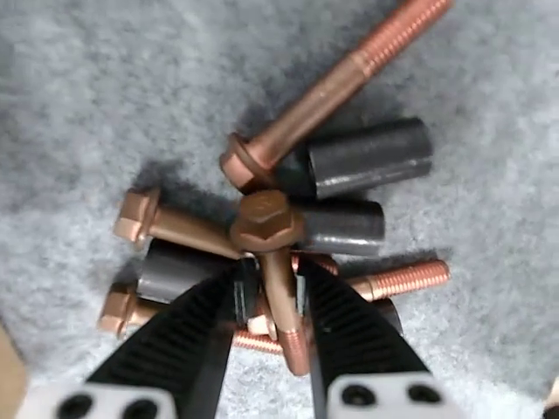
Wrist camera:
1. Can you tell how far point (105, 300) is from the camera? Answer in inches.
Estimated at 5.4 inches.
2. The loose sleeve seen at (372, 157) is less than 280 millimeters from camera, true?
Yes.
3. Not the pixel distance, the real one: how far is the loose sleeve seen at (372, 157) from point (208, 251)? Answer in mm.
Just about 61 millimeters.
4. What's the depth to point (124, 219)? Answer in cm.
Roughly 12.1 centimeters from the viewpoint.
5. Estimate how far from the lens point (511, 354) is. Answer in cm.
That's 17.3 centimeters.
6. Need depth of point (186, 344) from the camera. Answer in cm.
It's roughly 9.2 centimeters from the lens.
